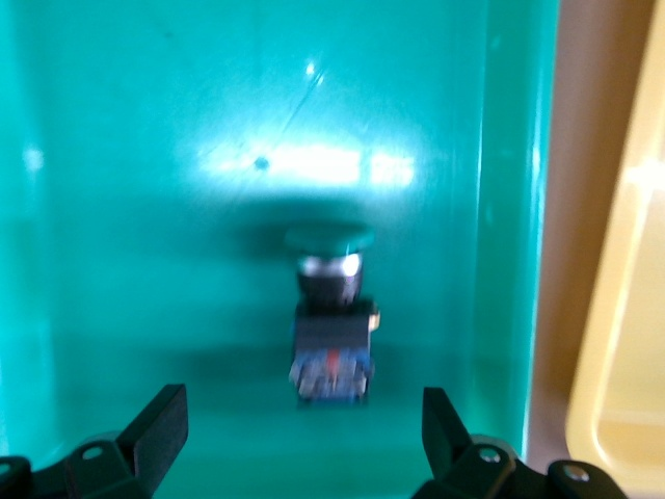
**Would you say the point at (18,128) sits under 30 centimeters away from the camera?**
Yes.

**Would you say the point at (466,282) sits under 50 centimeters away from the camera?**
Yes.

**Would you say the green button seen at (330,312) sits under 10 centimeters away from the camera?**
No.

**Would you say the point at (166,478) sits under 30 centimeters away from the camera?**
Yes.

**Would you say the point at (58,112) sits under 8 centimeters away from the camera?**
No.

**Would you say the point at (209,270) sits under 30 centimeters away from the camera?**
Yes.

